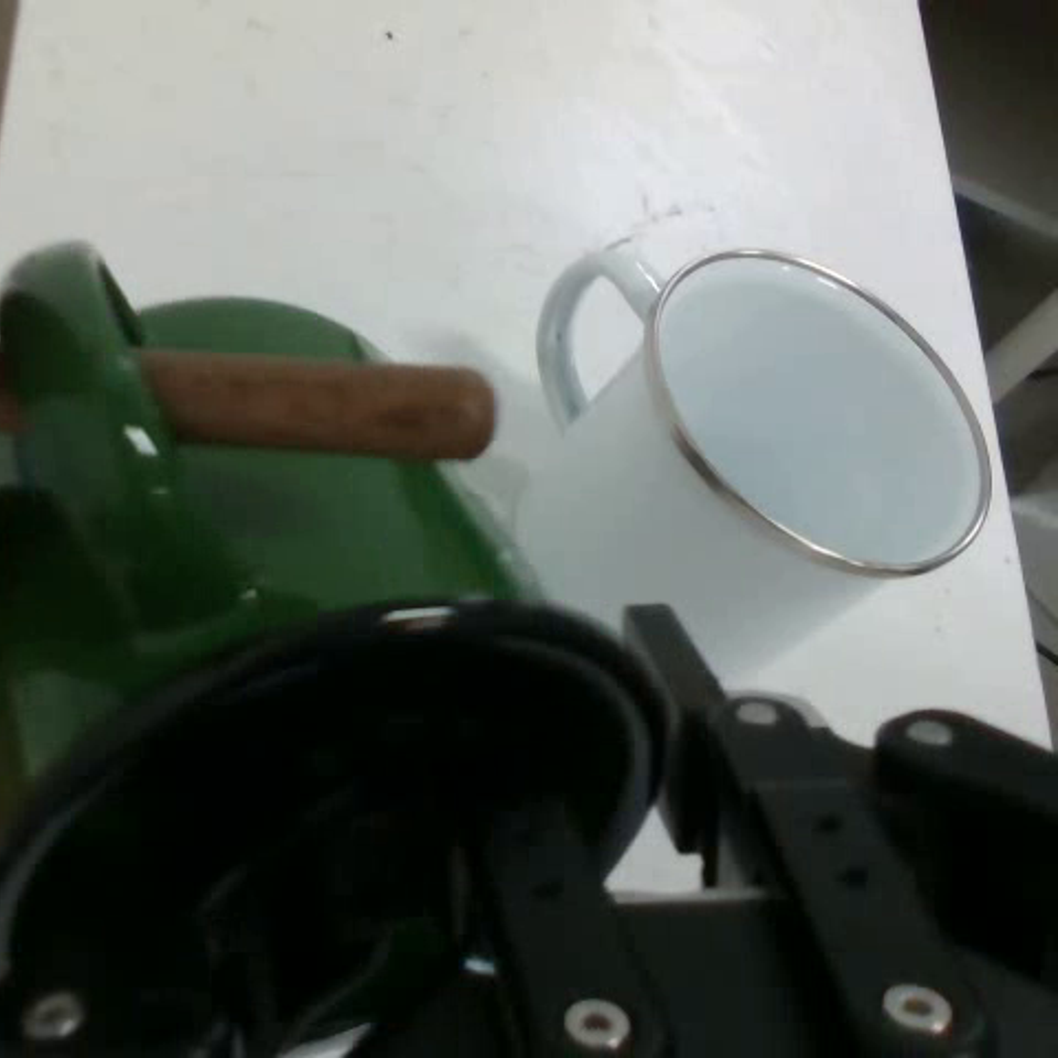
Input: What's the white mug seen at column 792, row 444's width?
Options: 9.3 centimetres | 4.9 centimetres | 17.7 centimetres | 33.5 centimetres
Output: 9.3 centimetres
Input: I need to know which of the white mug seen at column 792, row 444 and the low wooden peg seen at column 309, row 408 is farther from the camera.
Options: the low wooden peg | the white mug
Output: the white mug
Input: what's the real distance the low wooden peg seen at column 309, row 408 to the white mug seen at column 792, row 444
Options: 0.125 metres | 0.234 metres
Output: 0.234 metres
